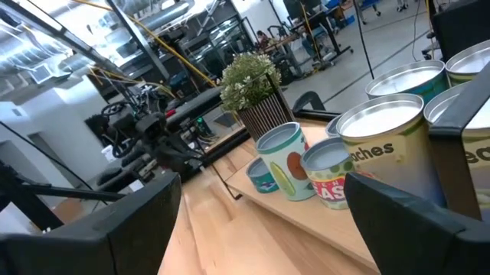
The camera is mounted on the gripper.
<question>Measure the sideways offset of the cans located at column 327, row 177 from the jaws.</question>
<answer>77 millimetres right.</answer>
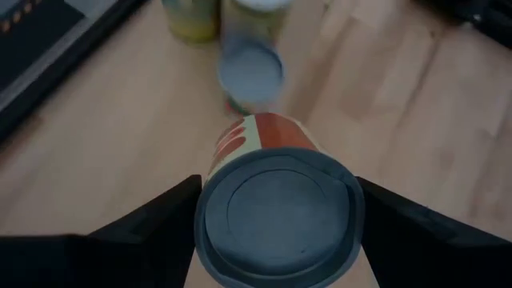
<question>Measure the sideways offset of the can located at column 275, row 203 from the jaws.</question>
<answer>4 millimetres left.</answer>
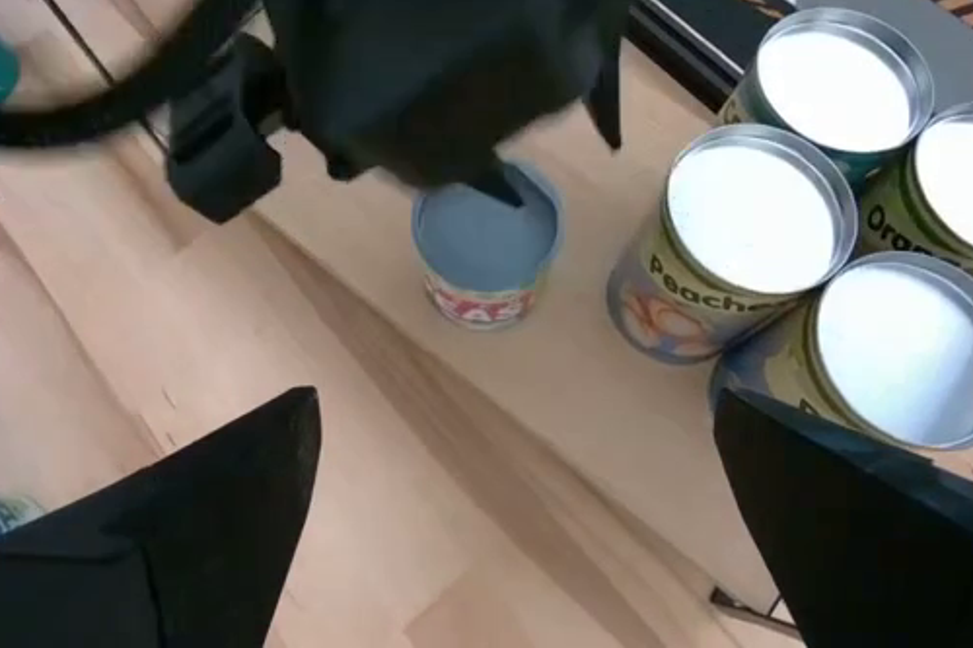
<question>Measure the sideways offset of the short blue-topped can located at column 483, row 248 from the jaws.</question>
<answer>5 millimetres left.</answer>
